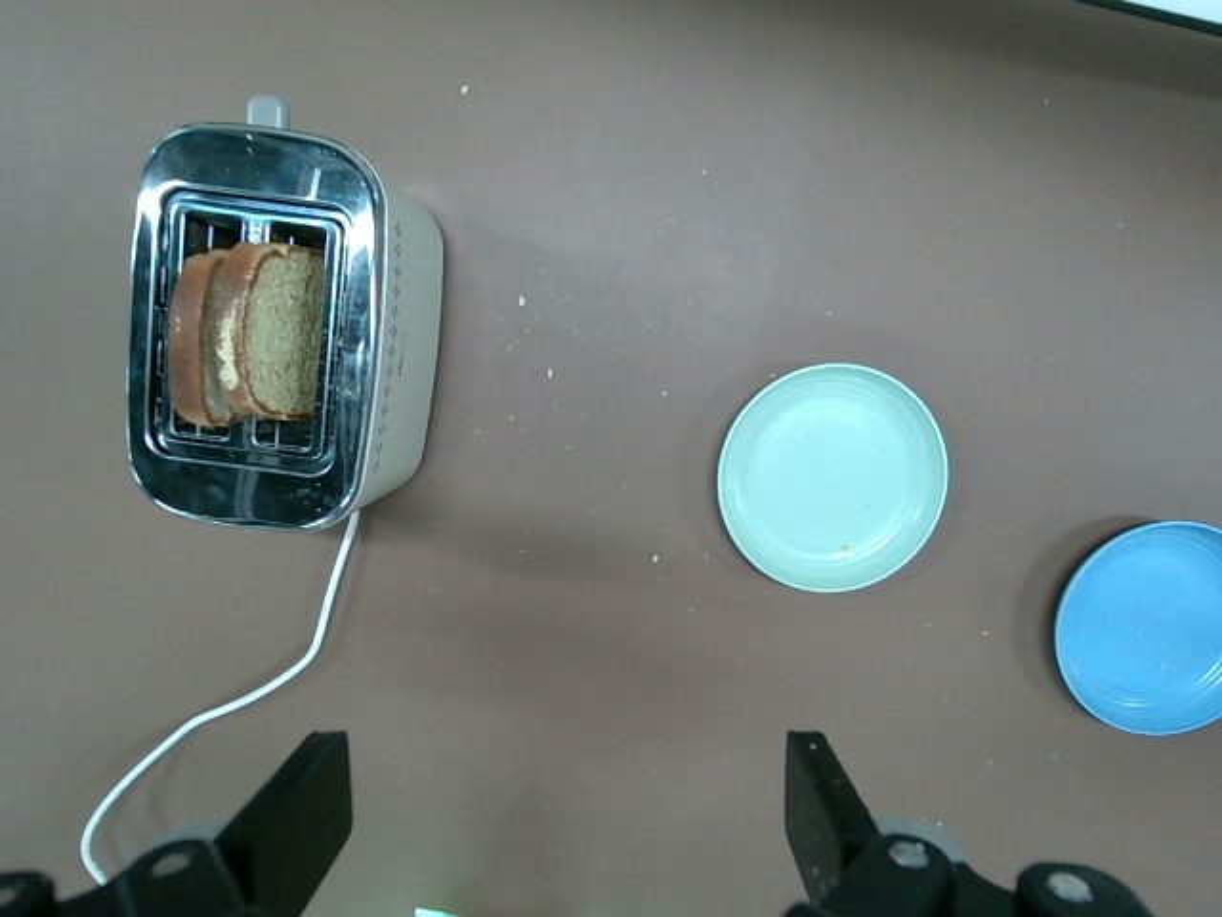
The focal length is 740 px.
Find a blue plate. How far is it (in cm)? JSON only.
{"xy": [1138, 619], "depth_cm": 66.7}
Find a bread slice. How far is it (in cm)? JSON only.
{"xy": [270, 310], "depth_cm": 43.1}
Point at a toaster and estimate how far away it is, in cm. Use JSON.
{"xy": [256, 180], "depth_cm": 44.0}
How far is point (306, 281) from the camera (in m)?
0.464
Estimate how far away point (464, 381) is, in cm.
63.8
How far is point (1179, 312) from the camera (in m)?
0.634
